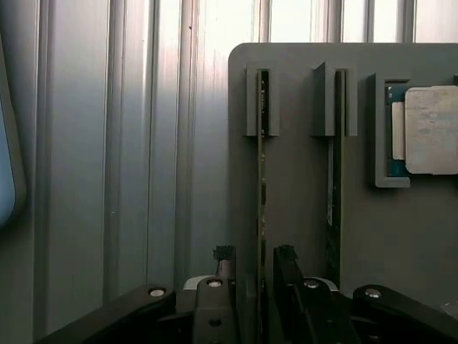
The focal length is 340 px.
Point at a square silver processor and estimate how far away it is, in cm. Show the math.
Pixel: (446, 127)
Endpoints: (441, 86), (441, 174)
Span in the image = 174 - 86 = 88 px
Real span ~ 4.3 cm
Distance = focal length * real span / span in the image = 340 * 4.3 / 88 = 16.6 cm
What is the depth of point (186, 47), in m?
0.189
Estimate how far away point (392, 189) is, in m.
0.180
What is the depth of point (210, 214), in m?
0.187
